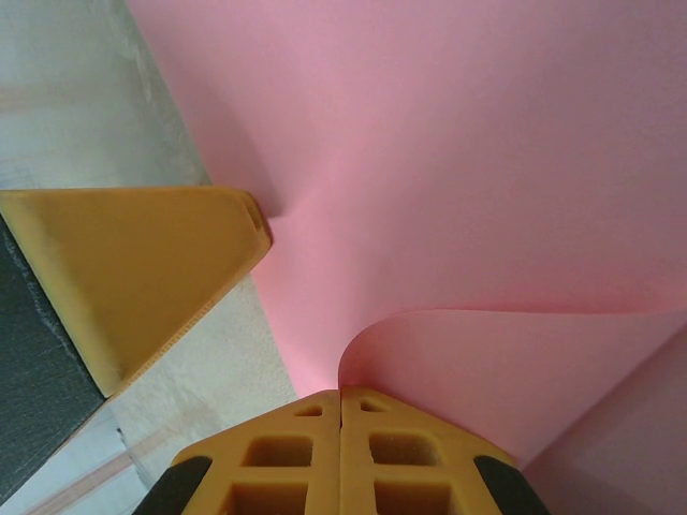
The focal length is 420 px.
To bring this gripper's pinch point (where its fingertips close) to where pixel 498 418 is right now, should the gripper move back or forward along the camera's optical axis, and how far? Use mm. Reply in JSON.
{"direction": "back", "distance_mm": 27}

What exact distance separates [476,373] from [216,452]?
4.2 cm

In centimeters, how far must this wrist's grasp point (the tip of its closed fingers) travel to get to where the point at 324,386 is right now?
1.7

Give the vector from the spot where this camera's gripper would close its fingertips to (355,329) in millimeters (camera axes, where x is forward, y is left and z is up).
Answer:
(-4, -2, 18)

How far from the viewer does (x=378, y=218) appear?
0.072 metres

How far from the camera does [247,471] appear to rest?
6.0cm

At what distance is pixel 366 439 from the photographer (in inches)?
2.71

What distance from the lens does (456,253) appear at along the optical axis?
63mm

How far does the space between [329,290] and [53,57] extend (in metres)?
0.165

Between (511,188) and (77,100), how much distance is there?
0.181 m

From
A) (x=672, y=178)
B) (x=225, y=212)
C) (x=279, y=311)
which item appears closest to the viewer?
(x=672, y=178)

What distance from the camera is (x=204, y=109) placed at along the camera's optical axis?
0.101m

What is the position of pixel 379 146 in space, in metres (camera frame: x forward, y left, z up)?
(0.067, -0.006, 0.017)

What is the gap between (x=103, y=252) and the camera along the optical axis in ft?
0.224

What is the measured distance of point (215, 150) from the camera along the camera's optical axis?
105 mm

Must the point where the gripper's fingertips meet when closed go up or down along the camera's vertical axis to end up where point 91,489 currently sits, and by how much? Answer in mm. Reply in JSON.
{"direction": "down", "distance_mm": 305}

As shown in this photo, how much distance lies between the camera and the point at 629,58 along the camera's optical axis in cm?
4.1

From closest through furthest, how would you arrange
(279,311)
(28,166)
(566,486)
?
(566,486), (279,311), (28,166)

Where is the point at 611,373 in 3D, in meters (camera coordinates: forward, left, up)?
(0.052, -0.033, -0.015)

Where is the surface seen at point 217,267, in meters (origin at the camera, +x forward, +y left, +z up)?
(0.081, 0.024, -0.002)

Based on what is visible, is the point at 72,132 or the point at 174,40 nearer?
the point at 174,40

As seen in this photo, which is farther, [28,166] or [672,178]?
[28,166]

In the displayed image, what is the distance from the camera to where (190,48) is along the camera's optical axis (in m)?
0.095

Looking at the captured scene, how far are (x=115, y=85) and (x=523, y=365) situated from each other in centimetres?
14.2

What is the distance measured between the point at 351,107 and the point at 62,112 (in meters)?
0.183

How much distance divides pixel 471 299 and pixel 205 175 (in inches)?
3.13

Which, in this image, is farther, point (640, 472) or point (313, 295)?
point (313, 295)
